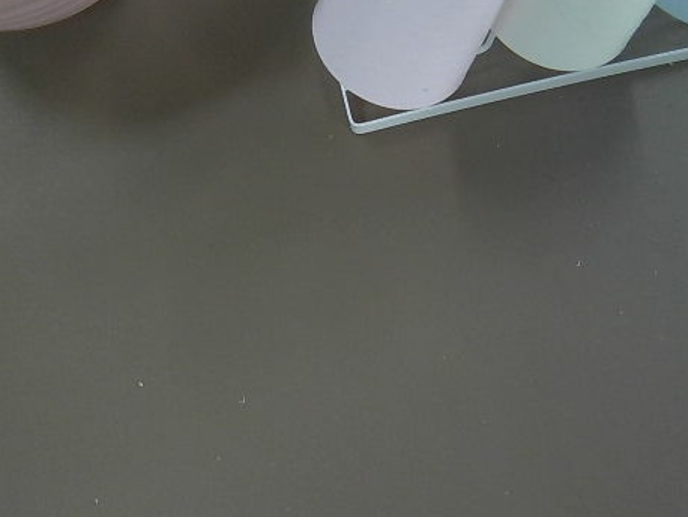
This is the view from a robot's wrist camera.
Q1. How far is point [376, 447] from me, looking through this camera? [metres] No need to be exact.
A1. About 0.38 metres

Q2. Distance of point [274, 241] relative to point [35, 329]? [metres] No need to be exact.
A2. About 0.14 metres

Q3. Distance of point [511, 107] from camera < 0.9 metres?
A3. Yes

